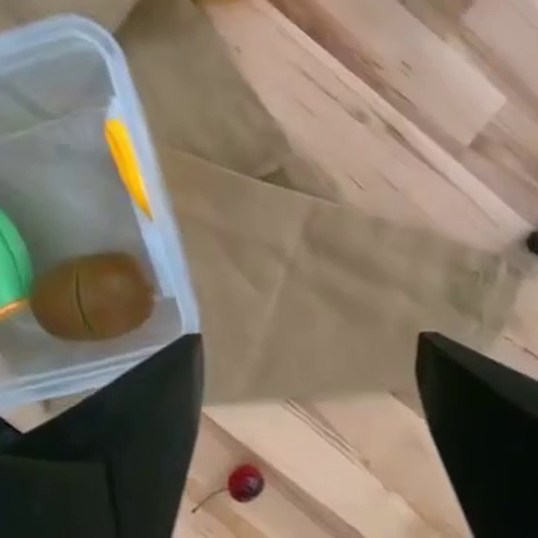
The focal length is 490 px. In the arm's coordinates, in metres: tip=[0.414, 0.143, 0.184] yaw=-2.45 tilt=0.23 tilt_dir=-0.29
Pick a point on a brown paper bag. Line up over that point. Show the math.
Brown paper bag: at (323, 284)
Spot straight below the gripper: (330, 250)
Error right in the image ≈ -0.004 m
Error up in the image ≈ -0.022 m
Image right, in the arm's axes = (cos(yaw), sin(yaw)) = (cos(-2.45), sin(-2.45)) = (-0.770, -0.638)
Image up, in the arm's axes = (-sin(yaw), cos(yaw)) = (0.638, -0.770)
Move = error right × image right + error up × image up = -0.004 × (-0.770, -0.638) + (-0.022) × (0.638, -0.770) = (-0.011, 0.019) m
New position = tip + move = (0.414, 0.143) + (-0.011, 0.019) = (0.403, 0.162) m
Length of the move = √((-0.011)² + 0.019²) = 0.022 m
Lined up before the move (within 0.02 m)? 0.022 ≥ 0.02, so no
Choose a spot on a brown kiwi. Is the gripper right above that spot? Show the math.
Brown kiwi: at (94, 293)
Spot straight below the gripper: (330, 250)
Error right in the image ≈ -0.122 m
Error up in the image ≈ -0.019 m
Image right, in the arm's axes = (cos(yaw), sin(yaw)) = (cos(-2.45), sin(-2.45)) = (-0.770, -0.638)
Image up, in the arm's axes = (-sin(yaw), cos(yaw)) = (0.638, -0.770)
Move = error right × image right + error up × image up = -0.122 × (-0.770, -0.638) + (-0.019) × (0.638, -0.770) = (0.082, 0.092) m
New position = tip + move = (0.414, 0.143) + (0.082, 0.092) = (0.496, 0.235) m
Length of the move = √(0.082² + 0.092²) = 0.123 m
Lined up (within 0.02 m)? 0.123 ≥ 0.02, so no
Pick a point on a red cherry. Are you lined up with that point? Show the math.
Red cherry: at (245, 481)
Spot straight below the gripper: (330, 250)
Error right in the image ≈ -0.051 m
Error up in the image ≈ -0.155 m
Image right, in the arm's axes = (cos(yaw), sin(yaw)) = (cos(-2.45), sin(-2.45)) = (-0.770, -0.638)
Image up, in the arm's axes = (-sin(yaw), cos(yaw)) = (0.638, -0.770)
Move = error right × image right + error up × image up = -0.051 × (-0.770, -0.638) + (-0.155) × (0.638, -0.770) = (-0.060, 0.152) m
New position = tip + move = (0.414, 0.143) + (-0.060, 0.152) = (0.354, 0.295) m
Length of the move = √((-0.060)² + 0.152²) = 0.163 m
Lined up (within 0.02 m)? 0.163 ≥ 0.02, so no
